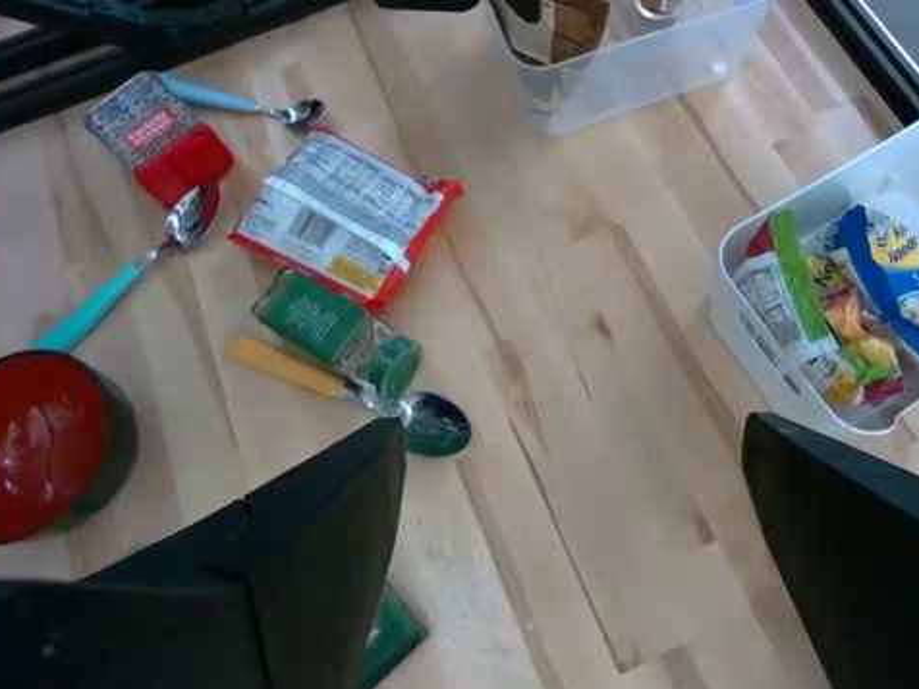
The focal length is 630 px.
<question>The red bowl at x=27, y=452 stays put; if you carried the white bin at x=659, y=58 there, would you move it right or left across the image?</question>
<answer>left</answer>
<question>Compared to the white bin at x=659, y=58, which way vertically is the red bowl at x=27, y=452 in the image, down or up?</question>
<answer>down</answer>
